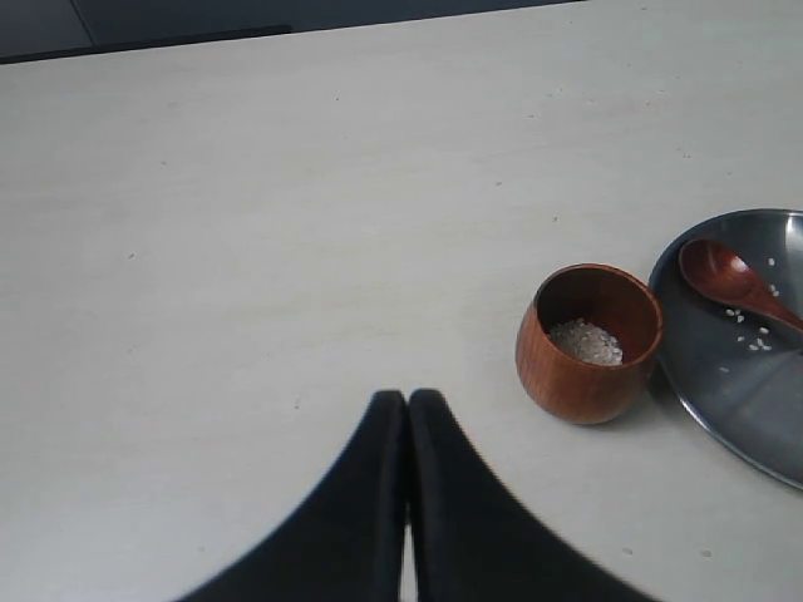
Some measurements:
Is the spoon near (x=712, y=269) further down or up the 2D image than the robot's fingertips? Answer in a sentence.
In the 2D image, the spoon near (x=712, y=269) appears further up.
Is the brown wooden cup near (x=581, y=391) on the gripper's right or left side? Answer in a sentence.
To grasp the brown wooden cup near (x=581, y=391), the jaws have to slide right.
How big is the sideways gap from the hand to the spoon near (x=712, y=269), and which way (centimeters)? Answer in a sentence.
Seen from the wrist camera, the spoon near (x=712, y=269) is offset from the fingertips by 21.2 cm right.
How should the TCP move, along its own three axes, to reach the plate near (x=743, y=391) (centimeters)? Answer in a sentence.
The hand-frame displacement from the fingertips to the plate near (x=743, y=391) is 21.0 cm right, 13.1 cm down and 23.3 cm forward.
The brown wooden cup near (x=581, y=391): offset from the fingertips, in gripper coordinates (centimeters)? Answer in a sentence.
In the end effector's own frame, reaching the brown wooden cup near (x=581, y=391) takes a move of 9.6 cm right, 10.5 cm down and 18.9 cm forward.
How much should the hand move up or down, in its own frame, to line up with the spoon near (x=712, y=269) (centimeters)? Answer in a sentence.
The gripper's vertical error to the spoon near (x=712, y=269), expressed in its own frame, is 7.5 cm down.
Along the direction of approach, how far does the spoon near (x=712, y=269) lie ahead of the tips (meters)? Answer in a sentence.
Moving straight along its axis, the tool tip reaches the level of the spoon near (x=712, y=269) after 0.299 m.
